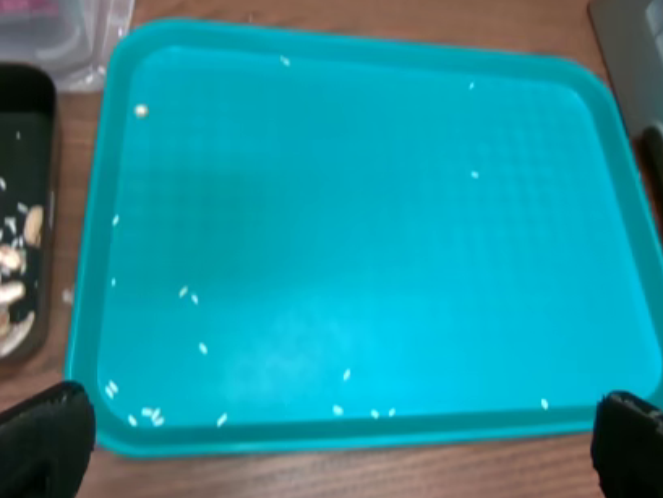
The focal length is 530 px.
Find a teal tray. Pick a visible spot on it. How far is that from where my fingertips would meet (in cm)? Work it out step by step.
Where the fingertips would meet: pixel (339, 412), depth ≈ 9.5 cm
Teal tray: pixel (370, 190), depth ≈ 38.7 cm
Forward = object depth - fingertip depth = 38.7 - 9.5 = 29.2 cm
Right of the fingertips ≈ 2.0 cm
Down from the fingertips ≈ -6.0 cm
Distance = √(forward² + right² + down²) = √(29.2² + 2.0² + (-6.0)²) = 29.9 cm
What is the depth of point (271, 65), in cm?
41.4
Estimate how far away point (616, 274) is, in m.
0.40
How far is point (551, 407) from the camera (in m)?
0.35
